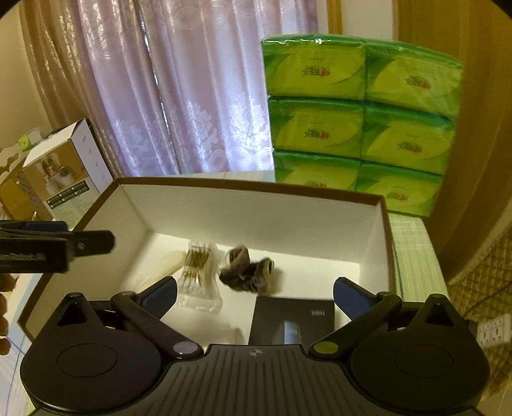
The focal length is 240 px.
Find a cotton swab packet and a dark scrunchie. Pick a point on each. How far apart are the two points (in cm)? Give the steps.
Cotton swab packet: pixel (200, 275), depth: about 28.4 cm
Dark scrunchie: pixel (246, 270), depth: about 27.0 cm
Offset across the image: about 5.8 cm
Depth offset = 28.4 - 27.0 = 1.4 cm
Distance = sqrt(offset across the image^2 + depth offset^2) = sqrt(5.8^2 + 1.4^2) = 6.0 cm
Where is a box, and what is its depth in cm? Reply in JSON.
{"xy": [256, 220], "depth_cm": 28.2}
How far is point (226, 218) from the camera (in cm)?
29.5
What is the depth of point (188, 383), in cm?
4.3
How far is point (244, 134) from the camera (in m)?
1.279
